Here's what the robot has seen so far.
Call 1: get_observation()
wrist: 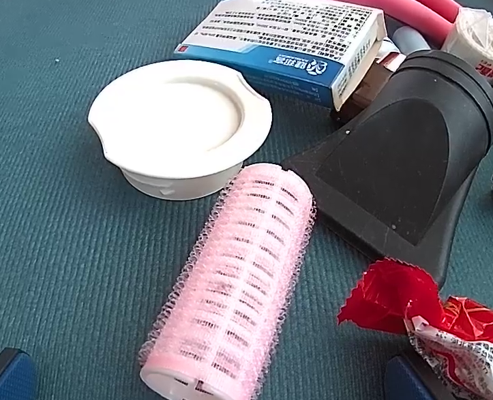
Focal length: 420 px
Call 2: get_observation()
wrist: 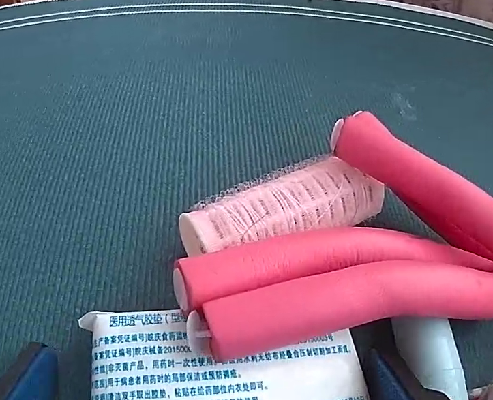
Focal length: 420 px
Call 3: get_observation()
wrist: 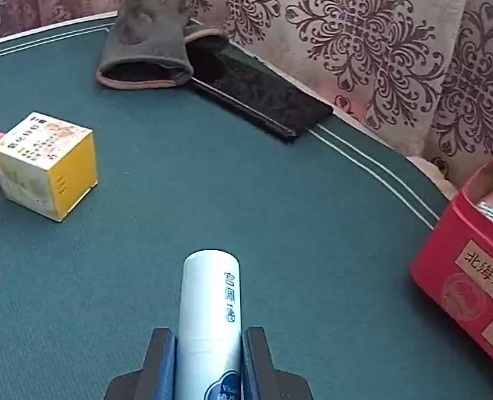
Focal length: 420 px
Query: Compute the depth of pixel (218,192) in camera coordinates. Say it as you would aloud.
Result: twenty-nine centimetres
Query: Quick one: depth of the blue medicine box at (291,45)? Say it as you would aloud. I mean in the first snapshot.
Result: seventeen centimetres
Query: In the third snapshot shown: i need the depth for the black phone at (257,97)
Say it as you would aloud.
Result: thirty-eight centimetres
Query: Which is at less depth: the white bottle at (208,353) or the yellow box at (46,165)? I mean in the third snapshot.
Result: the white bottle
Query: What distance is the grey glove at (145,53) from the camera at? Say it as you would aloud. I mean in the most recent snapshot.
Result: thirty-seven centimetres
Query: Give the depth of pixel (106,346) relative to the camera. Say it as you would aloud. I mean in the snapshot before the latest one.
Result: ten centimetres
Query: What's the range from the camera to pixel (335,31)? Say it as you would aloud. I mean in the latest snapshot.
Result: forty-one centimetres
